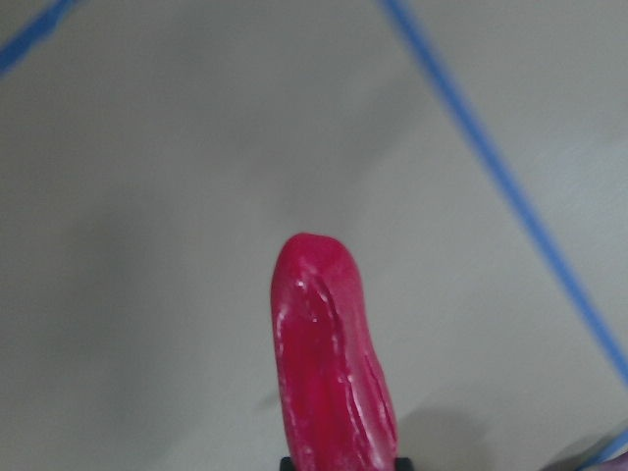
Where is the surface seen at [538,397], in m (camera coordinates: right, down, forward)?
(0.129, 0.092, 0.263)

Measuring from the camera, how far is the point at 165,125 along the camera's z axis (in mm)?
223

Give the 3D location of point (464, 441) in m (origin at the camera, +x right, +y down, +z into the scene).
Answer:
(0.087, 0.118, 0.264)

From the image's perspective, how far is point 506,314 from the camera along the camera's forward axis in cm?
25.2

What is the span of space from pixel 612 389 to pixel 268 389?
0.20 m

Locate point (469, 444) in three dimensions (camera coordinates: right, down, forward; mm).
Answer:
(90, 120, 265)

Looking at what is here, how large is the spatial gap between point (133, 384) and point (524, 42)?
0.27 m

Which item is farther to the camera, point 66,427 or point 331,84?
point 66,427

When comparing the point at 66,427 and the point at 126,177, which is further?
the point at 66,427

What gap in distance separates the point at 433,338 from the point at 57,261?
0.20m

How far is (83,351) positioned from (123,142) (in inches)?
4.49

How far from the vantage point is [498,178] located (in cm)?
23.7

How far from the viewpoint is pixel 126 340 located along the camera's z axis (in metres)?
0.24

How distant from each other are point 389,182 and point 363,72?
0.182 ft

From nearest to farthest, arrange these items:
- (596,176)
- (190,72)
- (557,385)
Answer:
(190,72) < (596,176) < (557,385)

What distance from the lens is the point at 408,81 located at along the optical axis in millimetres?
225

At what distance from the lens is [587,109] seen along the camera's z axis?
232 mm

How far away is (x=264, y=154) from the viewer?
0.23 m

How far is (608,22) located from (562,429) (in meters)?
0.22

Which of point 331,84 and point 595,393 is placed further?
point 595,393

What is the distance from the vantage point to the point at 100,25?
21.2 centimetres

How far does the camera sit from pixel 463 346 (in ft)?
0.83

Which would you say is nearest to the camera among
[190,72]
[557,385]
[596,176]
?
[190,72]
